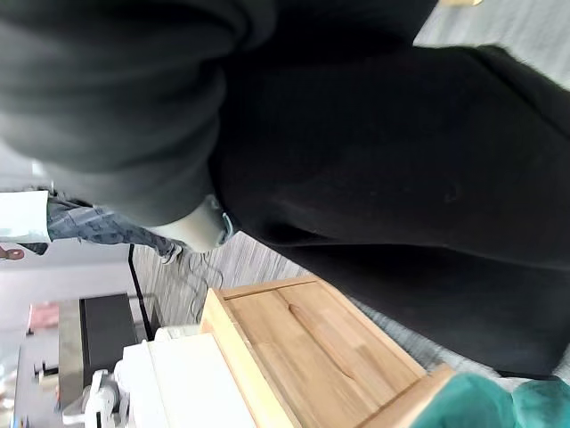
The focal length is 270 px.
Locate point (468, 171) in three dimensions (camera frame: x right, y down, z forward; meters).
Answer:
(0.053, -0.015, 0.075)

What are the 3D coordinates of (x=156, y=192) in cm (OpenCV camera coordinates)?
(-2.9, -0.8, 6.5)

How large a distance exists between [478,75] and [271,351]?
1.582 feet

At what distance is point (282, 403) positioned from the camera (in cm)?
38.4

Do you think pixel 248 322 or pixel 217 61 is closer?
pixel 217 61

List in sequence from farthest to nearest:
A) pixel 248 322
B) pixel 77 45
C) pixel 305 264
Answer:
1. pixel 248 322
2. pixel 305 264
3. pixel 77 45

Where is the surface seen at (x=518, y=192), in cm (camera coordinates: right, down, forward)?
(6.7, -0.9, 7.4)

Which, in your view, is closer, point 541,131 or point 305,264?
point 541,131

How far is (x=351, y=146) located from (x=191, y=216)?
5.1 centimetres

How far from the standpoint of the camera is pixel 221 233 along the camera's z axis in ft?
0.324

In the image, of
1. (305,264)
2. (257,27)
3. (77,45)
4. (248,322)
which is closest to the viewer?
(77,45)

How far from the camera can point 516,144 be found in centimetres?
7.3

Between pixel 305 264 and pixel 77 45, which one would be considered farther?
pixel 305 264

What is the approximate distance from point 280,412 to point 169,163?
0.423 m

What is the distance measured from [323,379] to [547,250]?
441 mm

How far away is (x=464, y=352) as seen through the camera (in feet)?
0.320

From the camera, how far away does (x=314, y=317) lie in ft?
1.859

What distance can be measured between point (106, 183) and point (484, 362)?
137mm

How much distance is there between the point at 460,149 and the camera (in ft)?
0.246

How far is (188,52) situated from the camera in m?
0.049

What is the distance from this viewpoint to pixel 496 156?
0.242ft

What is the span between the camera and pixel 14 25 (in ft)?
0.124

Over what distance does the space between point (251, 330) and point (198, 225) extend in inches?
18.16
